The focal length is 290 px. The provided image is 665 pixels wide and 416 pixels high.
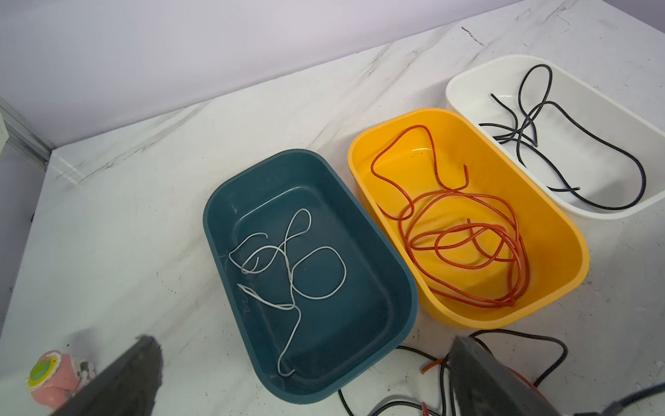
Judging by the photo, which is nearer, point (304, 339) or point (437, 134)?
point (304, 339)

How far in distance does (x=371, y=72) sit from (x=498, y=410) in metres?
0.54

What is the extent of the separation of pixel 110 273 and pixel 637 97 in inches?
31.48

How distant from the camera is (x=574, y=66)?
51.3 centimetres

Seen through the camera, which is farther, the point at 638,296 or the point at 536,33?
the point at 536,33

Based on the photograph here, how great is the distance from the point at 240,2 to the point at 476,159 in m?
0.43

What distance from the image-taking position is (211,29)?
1.546 feet

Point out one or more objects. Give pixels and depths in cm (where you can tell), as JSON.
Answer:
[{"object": "teal tray", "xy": [216, 222], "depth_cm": 34.3}, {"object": "orange tray", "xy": [571, 244], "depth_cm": 30.2}, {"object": "white cable", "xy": [291, 266]}]

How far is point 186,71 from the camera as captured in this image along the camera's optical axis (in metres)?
0.51

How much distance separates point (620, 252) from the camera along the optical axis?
1.164ft

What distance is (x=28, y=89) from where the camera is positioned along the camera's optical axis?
437mm

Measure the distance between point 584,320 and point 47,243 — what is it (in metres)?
0.68

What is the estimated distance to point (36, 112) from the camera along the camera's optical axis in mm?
466

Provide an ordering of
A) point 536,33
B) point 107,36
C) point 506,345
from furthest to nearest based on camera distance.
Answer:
point 536,33
point 107,36
point 506,345

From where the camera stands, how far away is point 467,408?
9.4 centimetres

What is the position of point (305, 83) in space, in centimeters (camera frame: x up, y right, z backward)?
(22.2, -5.3, -53.5)

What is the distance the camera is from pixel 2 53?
38.8cm

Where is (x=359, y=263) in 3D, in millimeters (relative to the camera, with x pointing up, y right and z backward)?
(-62, 30, -356)
